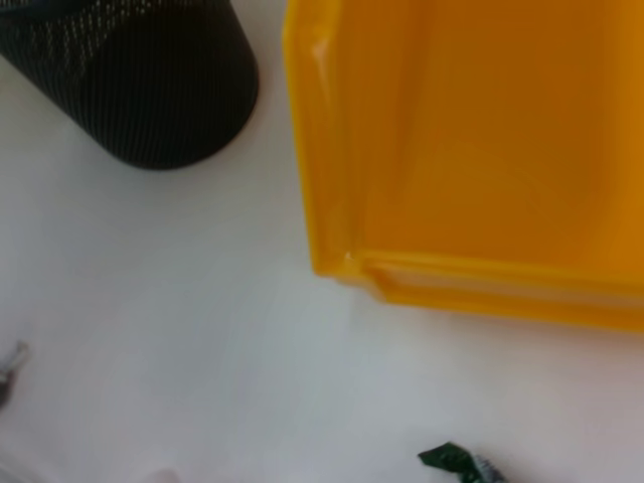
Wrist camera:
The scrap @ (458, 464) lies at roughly 20.1 cm from the camera.
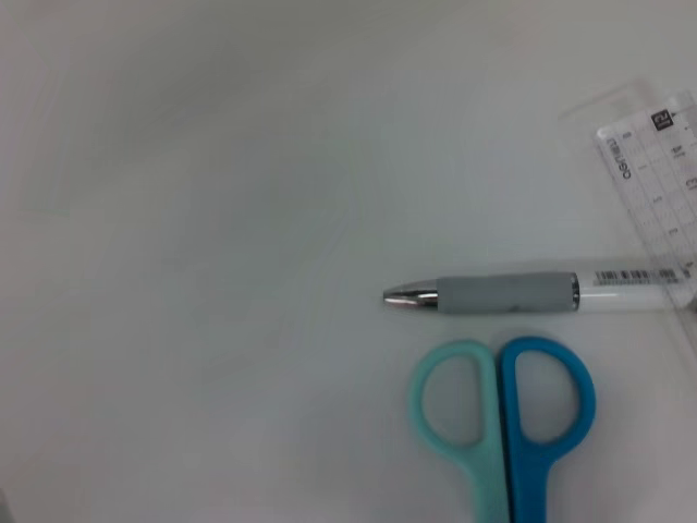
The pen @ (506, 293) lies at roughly 19.2 cm from the camera.
